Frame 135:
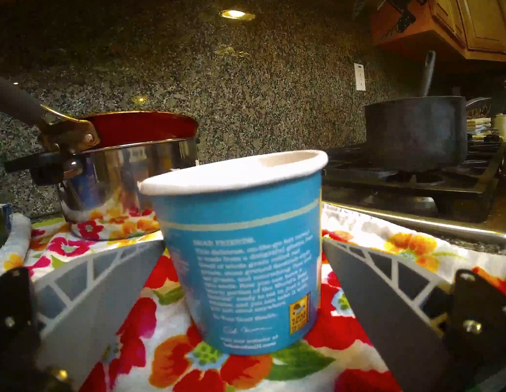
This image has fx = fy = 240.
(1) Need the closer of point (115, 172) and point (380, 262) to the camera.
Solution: Point (380, 262)
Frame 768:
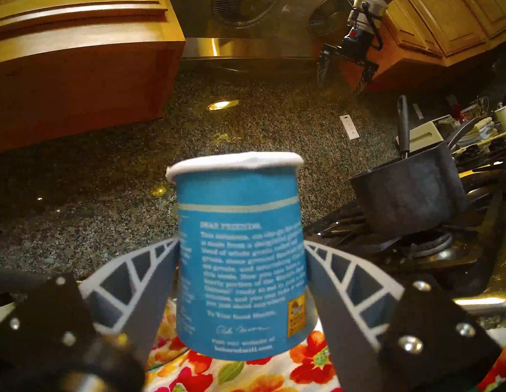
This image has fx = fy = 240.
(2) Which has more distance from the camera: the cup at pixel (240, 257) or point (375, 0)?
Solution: Point (375, 0)
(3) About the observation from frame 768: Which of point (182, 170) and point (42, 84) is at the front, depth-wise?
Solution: Point (182, 170)
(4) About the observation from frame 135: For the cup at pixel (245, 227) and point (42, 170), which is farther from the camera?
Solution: Point (42, 170)
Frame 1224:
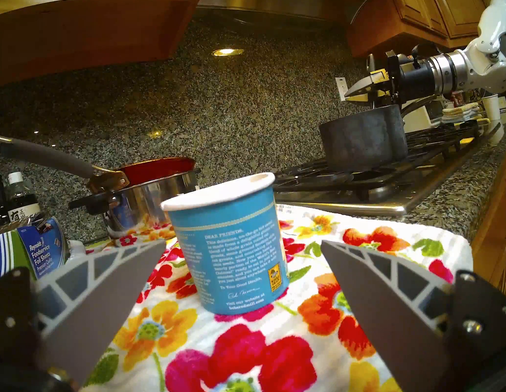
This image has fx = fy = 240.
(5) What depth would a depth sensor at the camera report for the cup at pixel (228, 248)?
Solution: 14.7 centimeters
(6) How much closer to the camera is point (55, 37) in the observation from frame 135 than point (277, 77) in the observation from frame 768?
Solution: 50.0 centimeters
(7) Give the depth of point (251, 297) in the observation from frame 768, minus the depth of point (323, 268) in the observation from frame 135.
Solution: -8.3 centimeters
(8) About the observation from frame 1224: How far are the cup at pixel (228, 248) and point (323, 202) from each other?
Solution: 22.9 centimeters
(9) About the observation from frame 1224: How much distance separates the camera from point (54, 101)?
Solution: 51.1 centimeters
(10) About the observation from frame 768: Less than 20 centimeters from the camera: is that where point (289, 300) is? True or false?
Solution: True
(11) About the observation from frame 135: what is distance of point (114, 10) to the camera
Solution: 41.7 centimeters
